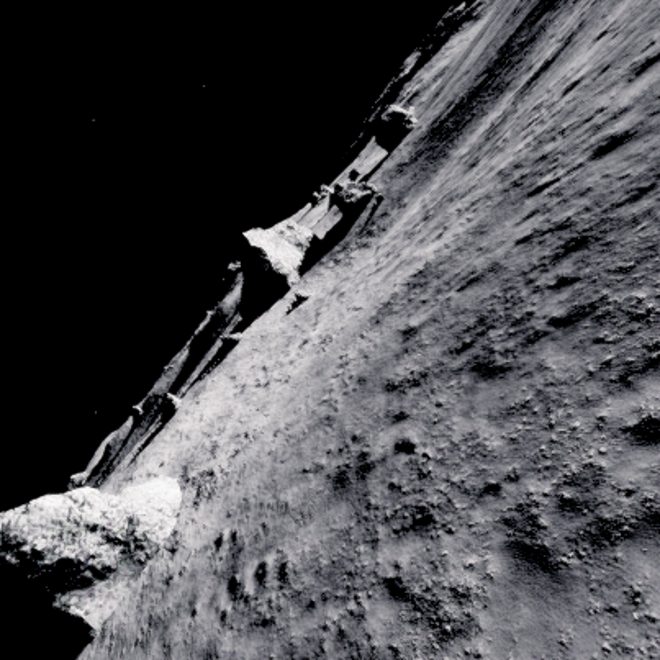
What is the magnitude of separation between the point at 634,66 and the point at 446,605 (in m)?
13.8

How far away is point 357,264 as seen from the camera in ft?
141

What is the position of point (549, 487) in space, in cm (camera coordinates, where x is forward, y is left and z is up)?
(629, -272, -195)

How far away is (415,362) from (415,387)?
1.09 metres

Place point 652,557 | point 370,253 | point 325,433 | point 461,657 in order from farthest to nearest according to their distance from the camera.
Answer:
point 370,253
point 325,433
point 461,657
point 652,557

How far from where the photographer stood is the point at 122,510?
19.2 m

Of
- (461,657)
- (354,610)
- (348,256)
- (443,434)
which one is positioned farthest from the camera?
(348,256)

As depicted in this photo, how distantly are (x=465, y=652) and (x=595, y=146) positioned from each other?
11108 millimetres

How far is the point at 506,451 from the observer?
741 cm

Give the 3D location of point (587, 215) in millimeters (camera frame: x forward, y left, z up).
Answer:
(10164, -4966, 2183)

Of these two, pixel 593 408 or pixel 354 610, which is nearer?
pixel 593 408

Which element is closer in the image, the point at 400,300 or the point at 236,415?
the point at 400,300

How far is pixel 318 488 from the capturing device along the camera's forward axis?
1204cm

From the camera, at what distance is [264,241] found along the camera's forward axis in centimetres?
5648

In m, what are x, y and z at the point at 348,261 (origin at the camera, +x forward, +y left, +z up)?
(48.45, -1.73, 6.17)

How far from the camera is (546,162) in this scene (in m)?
14.5

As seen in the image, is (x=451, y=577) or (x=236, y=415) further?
(x=236, y=415)

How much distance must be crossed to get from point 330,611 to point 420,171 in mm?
44442

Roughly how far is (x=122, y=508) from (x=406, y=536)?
1481cm

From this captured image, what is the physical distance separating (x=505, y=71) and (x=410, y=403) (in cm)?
3803

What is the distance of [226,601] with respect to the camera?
463 inches

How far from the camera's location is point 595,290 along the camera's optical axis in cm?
821

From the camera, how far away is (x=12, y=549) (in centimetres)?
1696
